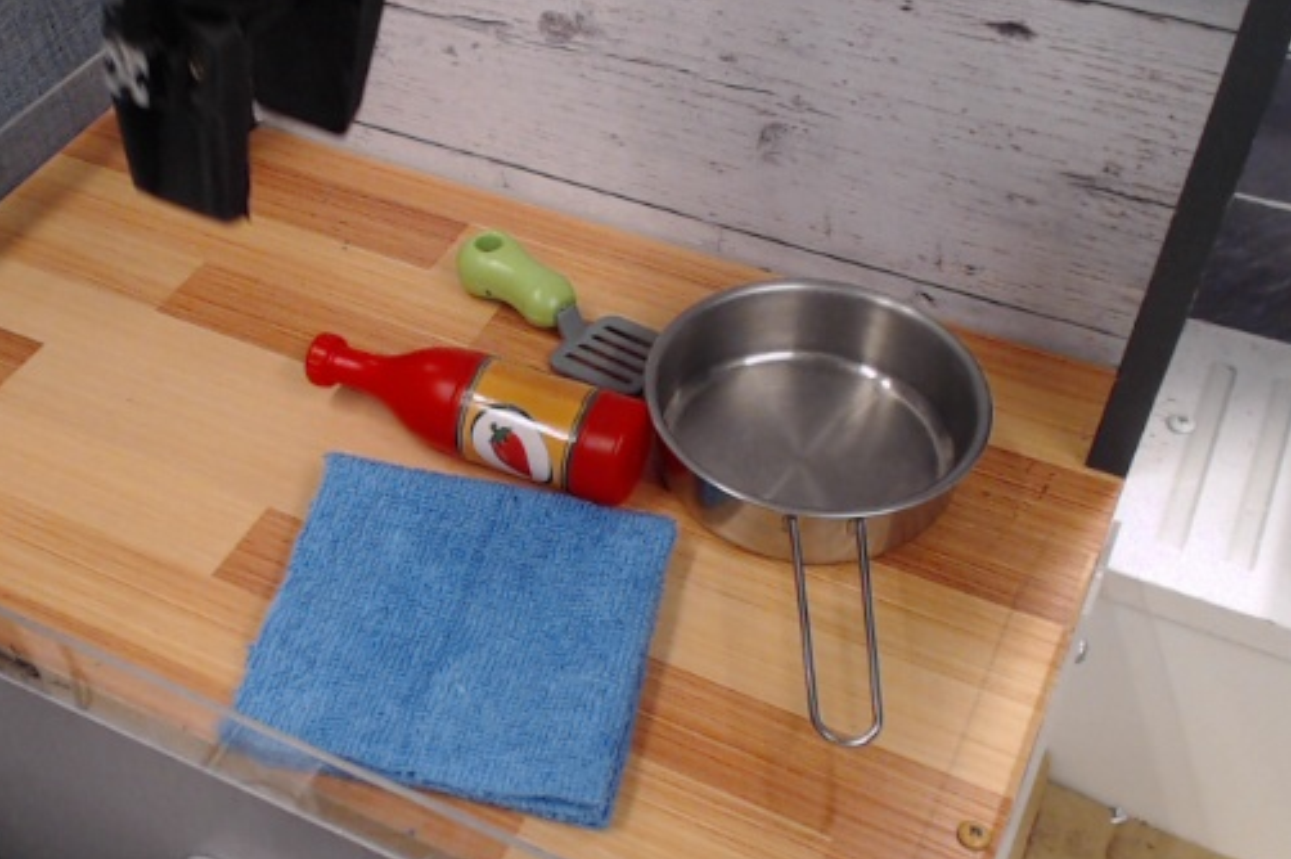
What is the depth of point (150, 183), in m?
0.36
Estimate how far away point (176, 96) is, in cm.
33.1
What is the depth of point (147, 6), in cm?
31.3
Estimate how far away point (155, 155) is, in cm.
35.4
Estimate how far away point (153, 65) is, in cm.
31.8
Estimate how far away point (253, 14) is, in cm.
34.9
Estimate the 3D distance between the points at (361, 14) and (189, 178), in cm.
6.3
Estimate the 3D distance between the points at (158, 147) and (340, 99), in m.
0.06
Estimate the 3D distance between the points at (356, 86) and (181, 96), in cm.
7.2
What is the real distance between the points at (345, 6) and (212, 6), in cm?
5.1
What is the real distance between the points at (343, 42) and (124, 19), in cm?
7.3
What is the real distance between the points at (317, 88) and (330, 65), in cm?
0.8
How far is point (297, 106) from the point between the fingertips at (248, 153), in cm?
2.7
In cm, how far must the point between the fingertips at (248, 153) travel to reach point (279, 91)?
2.8
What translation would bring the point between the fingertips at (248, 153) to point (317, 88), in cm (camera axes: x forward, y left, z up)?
1.3, -1.6, 1.9
